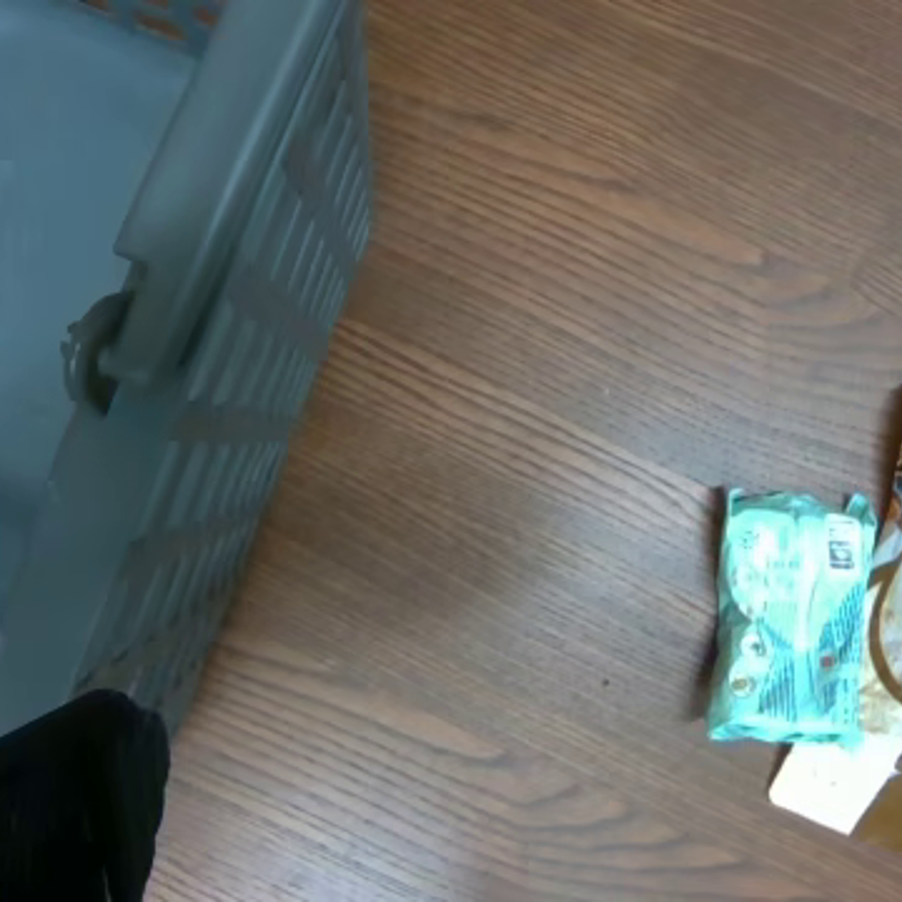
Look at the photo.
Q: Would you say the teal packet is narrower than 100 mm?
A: Yep.
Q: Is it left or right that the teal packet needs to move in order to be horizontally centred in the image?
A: Left.
